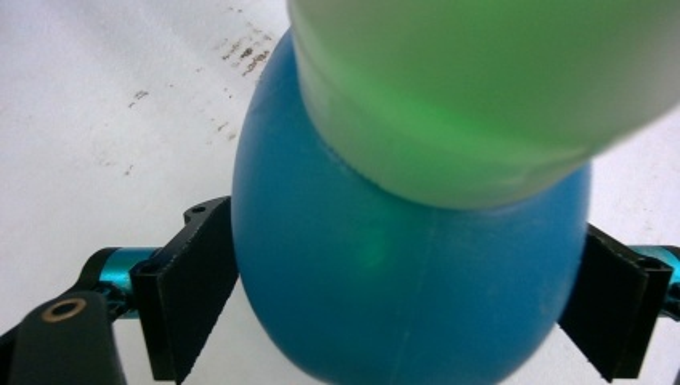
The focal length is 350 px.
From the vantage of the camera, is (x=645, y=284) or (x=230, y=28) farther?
(x=230, y=28)

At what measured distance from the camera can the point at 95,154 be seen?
226mm

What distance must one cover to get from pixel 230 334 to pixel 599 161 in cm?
26.4

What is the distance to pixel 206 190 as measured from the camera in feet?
0.722

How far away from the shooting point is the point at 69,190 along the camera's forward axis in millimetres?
217

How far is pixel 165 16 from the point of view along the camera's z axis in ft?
0.901

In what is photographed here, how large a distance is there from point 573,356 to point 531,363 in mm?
24

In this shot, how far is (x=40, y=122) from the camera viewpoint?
0.768 feet

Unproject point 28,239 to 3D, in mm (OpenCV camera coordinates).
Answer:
(-183, 28, 204)

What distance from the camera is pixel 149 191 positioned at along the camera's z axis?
0.717 ft

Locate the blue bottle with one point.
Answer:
(401, 273)

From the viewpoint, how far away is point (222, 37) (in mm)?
269

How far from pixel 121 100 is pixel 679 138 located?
398 millimetres

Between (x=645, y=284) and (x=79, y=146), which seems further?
(x=79, y=146)

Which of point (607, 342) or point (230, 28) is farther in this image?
point (230, 28)

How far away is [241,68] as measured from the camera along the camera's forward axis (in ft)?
0.847

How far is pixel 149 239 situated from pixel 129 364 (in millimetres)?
67

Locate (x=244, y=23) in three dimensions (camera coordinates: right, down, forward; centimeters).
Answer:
(-7.5, -13.4, 27.6)
